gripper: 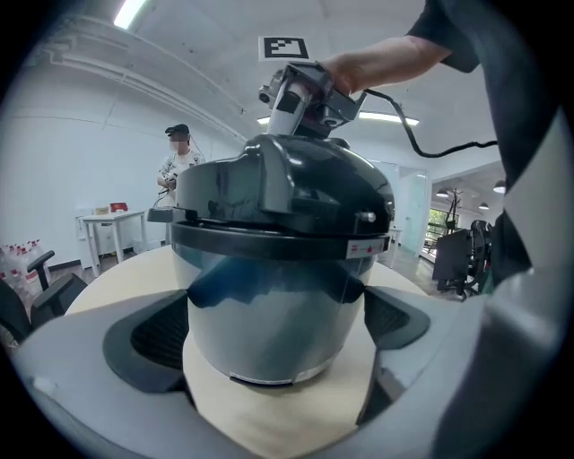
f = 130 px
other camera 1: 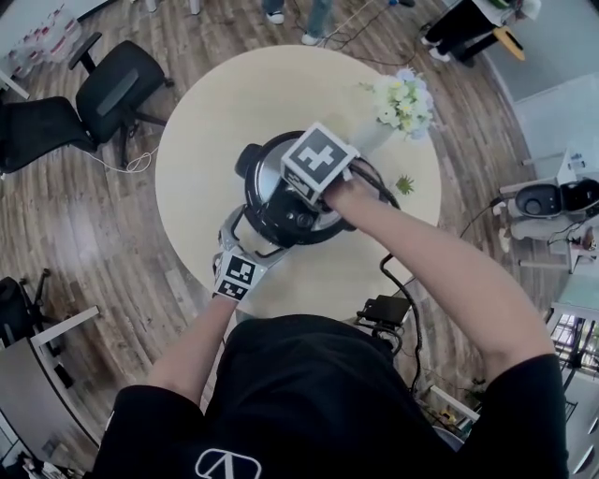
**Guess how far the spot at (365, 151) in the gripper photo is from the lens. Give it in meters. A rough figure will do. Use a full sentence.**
Seen from the camera, the spot at (365, 151) in the gripper photo lies at a depth of 3.2 m.

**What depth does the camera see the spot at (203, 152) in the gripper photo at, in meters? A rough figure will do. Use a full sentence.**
From the lens, the spot at (203, 152) in the gripper photo is about 2.8 m away.

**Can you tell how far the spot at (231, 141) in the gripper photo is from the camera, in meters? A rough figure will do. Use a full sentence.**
Looking through the camera, the spot at (231, 141) in the gripper photo is about 3.7 m away.

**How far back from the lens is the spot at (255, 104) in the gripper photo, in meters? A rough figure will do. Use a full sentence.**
The distance between the lens and the spot at (255, 104) in the gripper photo is 2.9 m.

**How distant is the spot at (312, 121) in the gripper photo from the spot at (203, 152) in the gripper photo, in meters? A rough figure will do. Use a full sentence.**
A string stretched from the spot at (203, 152) in the gripper photo to the spot at (312, 121) in the gripper photo would measure 3.8 m.

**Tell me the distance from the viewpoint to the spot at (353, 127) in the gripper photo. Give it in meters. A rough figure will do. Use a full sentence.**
The spot at (353, 127) in the gripper photo sits 3.1 m from the camera.

